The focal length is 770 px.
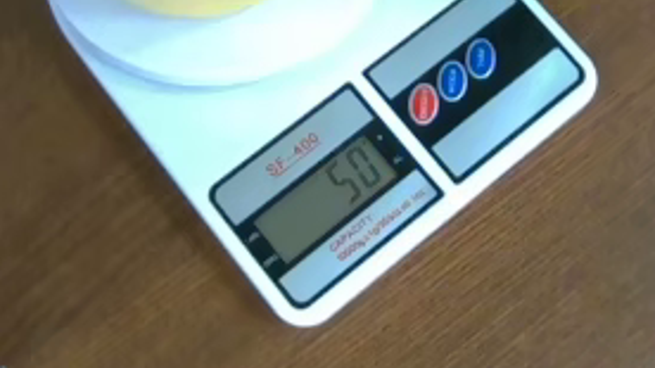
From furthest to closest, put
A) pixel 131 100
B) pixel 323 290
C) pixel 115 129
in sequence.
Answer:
pixel 115 129 > pixel 131 100 > pixel 323 290

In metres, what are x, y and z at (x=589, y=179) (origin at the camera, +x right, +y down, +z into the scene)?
(0.102, -0.002, 0.295)

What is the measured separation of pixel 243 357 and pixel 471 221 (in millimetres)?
99

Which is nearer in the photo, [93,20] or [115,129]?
[93,20]

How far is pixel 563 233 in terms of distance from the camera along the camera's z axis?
0.952ft

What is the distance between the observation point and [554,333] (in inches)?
11.03

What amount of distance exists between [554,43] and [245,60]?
119 mm

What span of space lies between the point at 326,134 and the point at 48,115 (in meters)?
0.122

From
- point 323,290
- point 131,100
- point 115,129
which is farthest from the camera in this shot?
point 115,129

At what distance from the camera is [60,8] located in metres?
0.300

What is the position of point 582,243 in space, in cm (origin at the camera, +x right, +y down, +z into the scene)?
(9.7, 2.2, 28.8)

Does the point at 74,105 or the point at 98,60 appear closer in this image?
the point at 98,60

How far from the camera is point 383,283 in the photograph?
29.2cm

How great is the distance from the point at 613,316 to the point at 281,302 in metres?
0.122

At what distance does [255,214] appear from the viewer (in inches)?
11.18

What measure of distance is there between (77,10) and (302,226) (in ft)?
0.394

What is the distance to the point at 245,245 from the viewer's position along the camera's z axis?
0.925 feet

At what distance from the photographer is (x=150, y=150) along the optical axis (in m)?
0.296

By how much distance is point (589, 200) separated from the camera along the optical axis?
29.3 cm

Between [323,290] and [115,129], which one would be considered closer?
[323,290]

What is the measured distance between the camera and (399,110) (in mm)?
290

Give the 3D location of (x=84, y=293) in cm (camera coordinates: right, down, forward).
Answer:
(-9.3, 4.1, 30.3)

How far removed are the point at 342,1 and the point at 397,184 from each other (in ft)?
0.236
